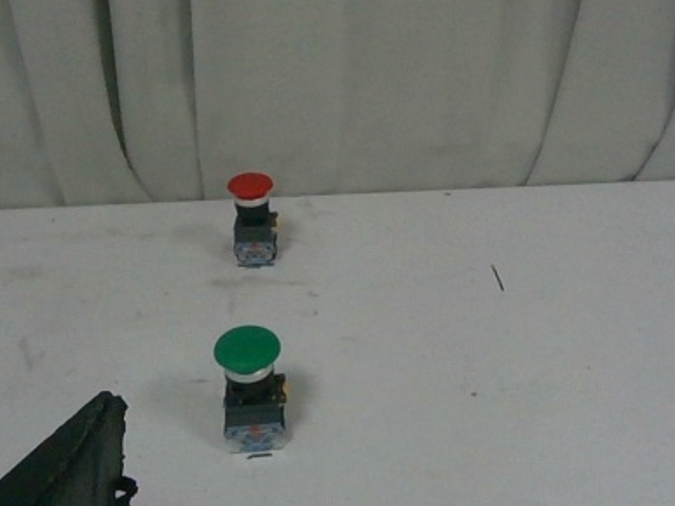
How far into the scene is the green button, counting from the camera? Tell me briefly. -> The depth is 39.8 centimeters.
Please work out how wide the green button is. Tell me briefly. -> About 3.7 centimeters, judging by the image.
